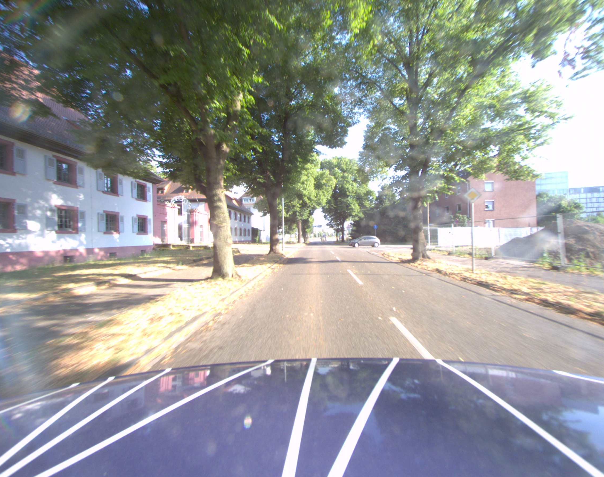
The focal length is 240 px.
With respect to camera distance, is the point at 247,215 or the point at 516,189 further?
the point at 247,215

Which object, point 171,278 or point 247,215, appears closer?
point 171,278

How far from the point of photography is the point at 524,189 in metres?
32.6

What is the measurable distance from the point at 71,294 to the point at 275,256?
10525 millimetres

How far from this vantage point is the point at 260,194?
60.6 feet

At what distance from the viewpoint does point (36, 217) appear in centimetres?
1412

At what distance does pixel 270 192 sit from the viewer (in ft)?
57.7

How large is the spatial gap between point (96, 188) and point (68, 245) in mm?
4313

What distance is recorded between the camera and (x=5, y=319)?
5155mm

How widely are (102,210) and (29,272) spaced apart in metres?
8.16

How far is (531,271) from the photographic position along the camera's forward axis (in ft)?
29.1

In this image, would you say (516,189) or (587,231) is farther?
(516,189)

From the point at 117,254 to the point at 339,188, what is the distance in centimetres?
4275

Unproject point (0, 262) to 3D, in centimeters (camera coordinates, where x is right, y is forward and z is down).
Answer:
(-1449, 1255, 114)

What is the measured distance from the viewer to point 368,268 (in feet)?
37.3

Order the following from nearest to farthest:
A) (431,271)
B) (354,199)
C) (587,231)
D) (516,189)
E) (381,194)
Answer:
(431,271)
(587,231)
(516,189)
(354,199)
(381,194)

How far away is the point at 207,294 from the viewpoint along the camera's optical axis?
6651 millimetres

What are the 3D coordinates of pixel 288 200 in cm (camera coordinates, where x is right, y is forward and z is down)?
(-177, 3595, -563)

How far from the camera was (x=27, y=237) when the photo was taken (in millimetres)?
13671

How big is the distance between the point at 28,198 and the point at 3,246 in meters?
2.69

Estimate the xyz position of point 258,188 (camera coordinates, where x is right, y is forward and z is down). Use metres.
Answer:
(-3.04, 17.61, -3.63)

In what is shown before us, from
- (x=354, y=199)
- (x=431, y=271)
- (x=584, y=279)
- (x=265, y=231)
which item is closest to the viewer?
(x=584, y=279)

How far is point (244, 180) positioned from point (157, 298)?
13.1 meters
